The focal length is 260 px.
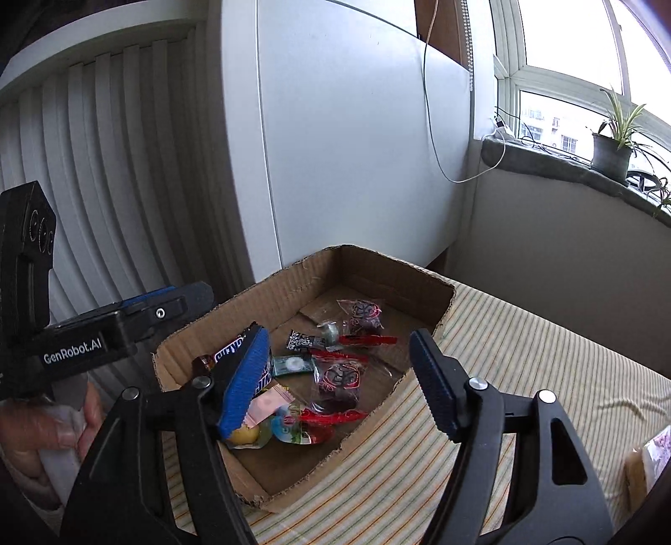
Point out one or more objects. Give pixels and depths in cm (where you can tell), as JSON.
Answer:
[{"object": "open cardboard box", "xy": [293, 276], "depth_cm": 29.4}, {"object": "yellow jelly cup", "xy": [243, 436], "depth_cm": 15.9}, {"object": "striped cloth", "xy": [503, 356], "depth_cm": 22.9}, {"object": "potted plant", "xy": [610, 151]}]

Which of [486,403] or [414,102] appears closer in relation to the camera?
[486,403]

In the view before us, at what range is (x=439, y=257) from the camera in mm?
761

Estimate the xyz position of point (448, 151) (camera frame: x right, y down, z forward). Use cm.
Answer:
(25.7, -26.0, 51.3)

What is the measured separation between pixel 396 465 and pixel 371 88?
41.5cm

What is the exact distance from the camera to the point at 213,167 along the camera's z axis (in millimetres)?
232

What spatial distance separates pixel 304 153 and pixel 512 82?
4.508 feet

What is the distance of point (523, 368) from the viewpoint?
0.21m

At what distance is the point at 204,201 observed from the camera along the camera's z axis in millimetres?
300

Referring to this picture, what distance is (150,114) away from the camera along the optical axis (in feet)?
0.69

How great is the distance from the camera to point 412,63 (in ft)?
1.06

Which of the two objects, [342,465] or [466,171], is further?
[466,171]

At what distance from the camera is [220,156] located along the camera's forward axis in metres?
0.21

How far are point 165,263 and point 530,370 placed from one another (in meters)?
0.47

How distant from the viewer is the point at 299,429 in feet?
0.53

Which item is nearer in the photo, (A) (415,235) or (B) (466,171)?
(A) (415,235)

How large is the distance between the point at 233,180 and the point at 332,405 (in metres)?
0.20

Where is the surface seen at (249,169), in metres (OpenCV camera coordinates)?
(-0.079, -0.086, 0.214)
